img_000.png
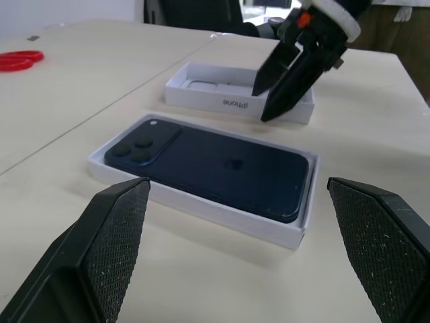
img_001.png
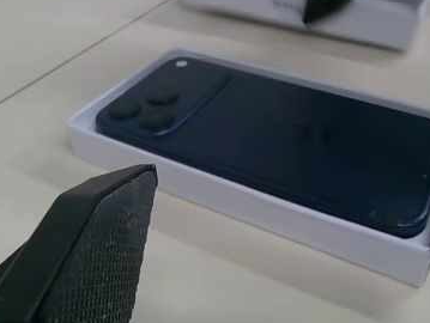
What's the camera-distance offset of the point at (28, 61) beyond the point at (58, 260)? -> Roughly 26.5 cm
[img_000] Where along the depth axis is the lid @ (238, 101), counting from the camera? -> Roughly 31.8 cm
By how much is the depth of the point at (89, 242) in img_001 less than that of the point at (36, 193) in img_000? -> 13.9 cm
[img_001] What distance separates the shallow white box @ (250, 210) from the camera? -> Roughly 19.6 cm
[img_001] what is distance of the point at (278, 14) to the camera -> Roughly 33.8 cm
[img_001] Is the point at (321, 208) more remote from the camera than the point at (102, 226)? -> Yes
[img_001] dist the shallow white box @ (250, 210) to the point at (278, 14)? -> Roughly 19.3 cm
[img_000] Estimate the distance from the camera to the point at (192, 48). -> Roughly 55.8 cm
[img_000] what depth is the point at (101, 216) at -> Roughly 6.8 cm
